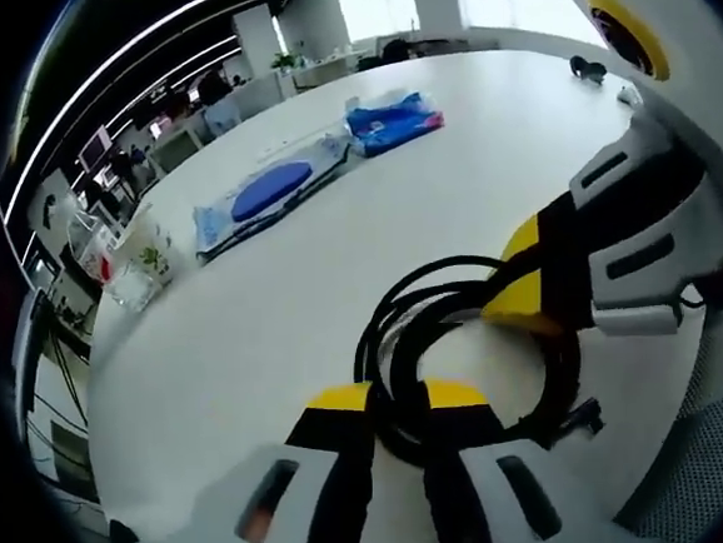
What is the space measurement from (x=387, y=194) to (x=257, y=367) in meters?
0.182

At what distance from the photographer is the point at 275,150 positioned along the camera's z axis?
0.418 m

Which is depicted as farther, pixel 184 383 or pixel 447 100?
pixel 447 100

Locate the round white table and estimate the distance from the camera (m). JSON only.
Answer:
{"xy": [275, 302], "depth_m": 0.193}

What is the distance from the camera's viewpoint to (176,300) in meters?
0.236

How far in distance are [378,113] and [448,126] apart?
3.84 inches

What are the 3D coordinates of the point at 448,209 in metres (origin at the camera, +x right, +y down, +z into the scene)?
(0.070, -0.051, 0.204)

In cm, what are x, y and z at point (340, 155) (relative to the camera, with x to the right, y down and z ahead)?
(-2.5, -12.9, 27.7)

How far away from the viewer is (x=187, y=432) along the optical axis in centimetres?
14.0

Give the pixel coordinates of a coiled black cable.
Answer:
(462, 352)

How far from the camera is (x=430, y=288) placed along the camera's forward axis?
15.6 cm

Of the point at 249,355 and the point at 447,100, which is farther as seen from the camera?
the point at 447,100

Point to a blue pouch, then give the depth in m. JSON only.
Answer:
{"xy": [393, 121], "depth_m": 0.321}

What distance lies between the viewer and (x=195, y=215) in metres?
0.292

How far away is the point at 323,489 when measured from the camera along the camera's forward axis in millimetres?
46

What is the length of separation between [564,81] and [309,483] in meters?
0.909

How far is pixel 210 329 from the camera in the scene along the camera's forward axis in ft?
0.642

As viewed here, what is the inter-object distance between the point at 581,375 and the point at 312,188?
0.284m

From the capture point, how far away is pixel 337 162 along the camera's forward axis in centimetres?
27.6

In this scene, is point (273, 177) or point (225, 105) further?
point (225, 105)

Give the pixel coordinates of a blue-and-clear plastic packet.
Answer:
(267, 189)
